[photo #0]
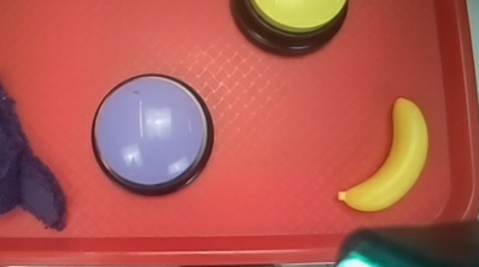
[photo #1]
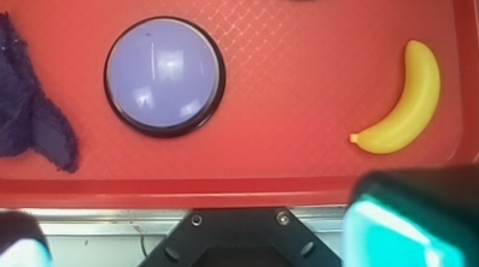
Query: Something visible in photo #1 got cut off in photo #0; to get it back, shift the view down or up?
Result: Down
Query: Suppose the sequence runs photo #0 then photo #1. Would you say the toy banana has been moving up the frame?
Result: Yes
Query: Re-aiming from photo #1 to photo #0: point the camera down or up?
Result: Up
